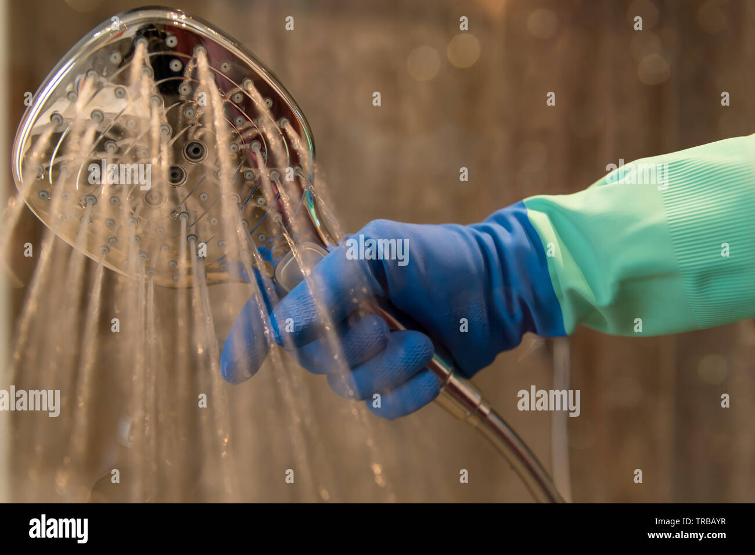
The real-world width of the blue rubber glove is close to 99 mm.
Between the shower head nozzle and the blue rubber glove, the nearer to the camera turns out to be the shower head nozzle.
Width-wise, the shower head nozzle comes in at 121 mm.
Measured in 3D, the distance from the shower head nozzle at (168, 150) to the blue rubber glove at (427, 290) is 149 mm.
